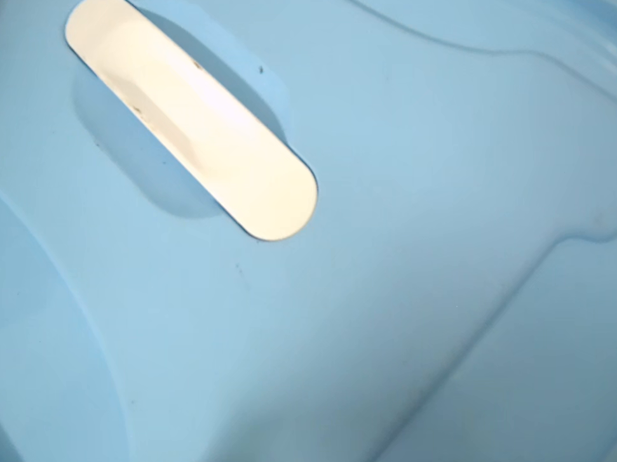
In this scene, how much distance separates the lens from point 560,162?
116 mm

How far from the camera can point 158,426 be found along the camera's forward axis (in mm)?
114

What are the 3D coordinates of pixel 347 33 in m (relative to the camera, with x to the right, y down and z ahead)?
(0.013, -0.060, 0.141)

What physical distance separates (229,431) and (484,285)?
7.6 centimetres

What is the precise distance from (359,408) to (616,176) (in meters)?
0.09

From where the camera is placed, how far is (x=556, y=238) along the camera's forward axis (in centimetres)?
11.0

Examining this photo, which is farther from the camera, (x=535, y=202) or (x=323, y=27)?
(x=323, y=27)

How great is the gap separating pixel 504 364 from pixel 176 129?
11.3cm

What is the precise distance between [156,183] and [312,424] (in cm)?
8.3

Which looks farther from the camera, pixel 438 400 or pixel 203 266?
pixel 203 266

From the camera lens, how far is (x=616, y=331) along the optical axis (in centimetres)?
10.2

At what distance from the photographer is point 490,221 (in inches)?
4.53

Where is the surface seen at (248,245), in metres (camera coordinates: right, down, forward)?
(-0.017, 0.004, 0.126)

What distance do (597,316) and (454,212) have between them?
0.142ft

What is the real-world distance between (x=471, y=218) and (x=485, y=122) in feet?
0.09

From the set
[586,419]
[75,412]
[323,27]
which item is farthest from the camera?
[323,27]

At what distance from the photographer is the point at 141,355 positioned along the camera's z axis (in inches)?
4.77

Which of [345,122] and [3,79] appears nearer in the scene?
[345,122]

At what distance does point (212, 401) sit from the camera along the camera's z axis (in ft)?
0.37

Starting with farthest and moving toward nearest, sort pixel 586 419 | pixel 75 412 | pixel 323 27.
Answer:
pixel 323 27, pixel 75 412, pixel 586 419

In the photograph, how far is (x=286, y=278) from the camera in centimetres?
12.1

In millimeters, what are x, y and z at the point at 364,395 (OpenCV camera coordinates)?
(15, 40, 109)

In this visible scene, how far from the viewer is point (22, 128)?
153 mm
